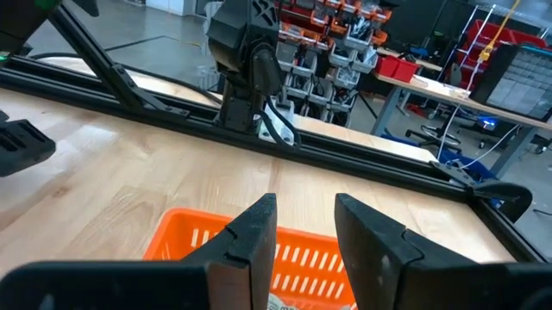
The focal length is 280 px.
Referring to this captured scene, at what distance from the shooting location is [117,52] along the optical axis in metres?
2.84

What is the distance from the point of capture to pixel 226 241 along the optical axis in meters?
0.07

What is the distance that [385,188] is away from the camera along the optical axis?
39.4cm

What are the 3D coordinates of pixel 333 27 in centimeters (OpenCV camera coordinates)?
(34.6, -81.3, 174.8)

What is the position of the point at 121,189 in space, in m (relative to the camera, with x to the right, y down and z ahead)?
(-0.147, 0.031, 0.260)

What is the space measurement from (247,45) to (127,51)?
10.531 feet

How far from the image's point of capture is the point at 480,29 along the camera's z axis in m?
3.54

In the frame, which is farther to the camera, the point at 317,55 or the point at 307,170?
the point at 317,55

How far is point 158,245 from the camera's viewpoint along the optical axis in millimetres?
153

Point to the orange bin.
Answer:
(186, 245)

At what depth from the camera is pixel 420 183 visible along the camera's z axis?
40.2cm

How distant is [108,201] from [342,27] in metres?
1.80

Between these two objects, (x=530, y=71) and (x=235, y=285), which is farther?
(x=530, y=71)

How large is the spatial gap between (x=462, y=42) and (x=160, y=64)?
3.81 metres

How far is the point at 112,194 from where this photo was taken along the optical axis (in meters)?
0.25

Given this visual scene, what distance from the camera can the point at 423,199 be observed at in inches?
15.48

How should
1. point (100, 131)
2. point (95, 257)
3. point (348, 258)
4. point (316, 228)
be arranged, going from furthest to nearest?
1. point (100, 131)
2. point (316, 228)
3. point (95, 257)
4. point (348, 258)

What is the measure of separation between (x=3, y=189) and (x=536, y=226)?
3.15 m
